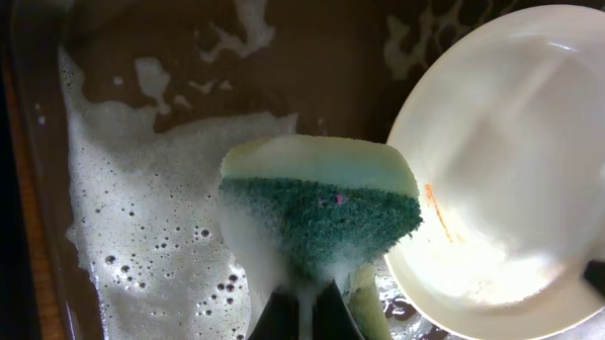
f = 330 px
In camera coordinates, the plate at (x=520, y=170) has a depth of 18.9 cm.
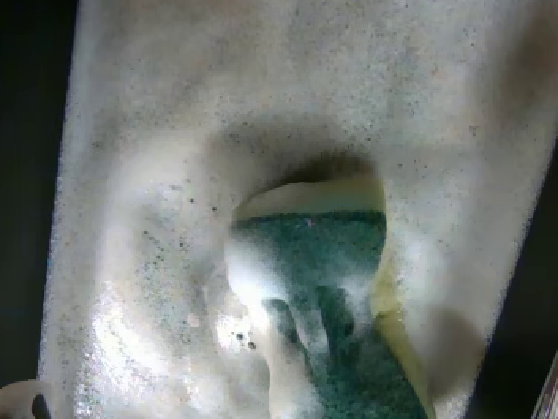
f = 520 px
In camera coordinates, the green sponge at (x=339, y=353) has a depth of 16.2 cm.
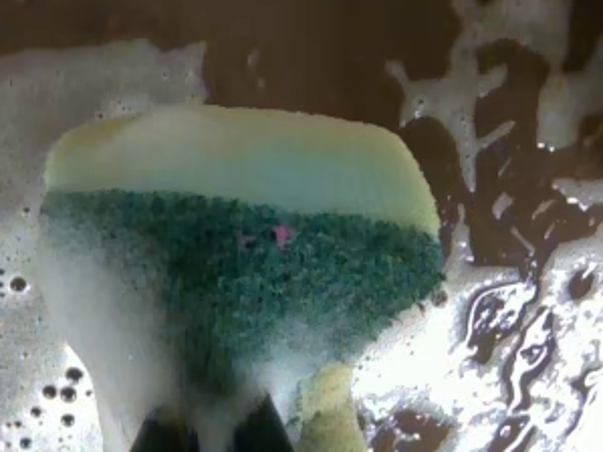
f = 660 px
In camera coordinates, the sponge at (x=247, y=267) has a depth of 10.1 cm.
